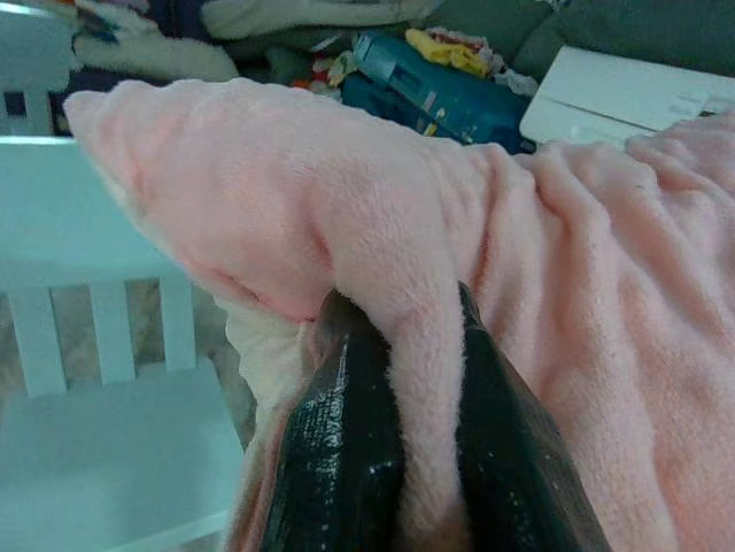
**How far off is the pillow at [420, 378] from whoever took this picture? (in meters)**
0.060 m

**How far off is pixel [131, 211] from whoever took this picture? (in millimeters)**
123 mm

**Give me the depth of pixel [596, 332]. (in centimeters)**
9.6 cm

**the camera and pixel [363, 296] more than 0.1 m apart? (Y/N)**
N

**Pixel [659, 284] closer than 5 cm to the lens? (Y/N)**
N

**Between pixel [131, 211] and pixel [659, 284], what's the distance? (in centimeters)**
13.6 cm

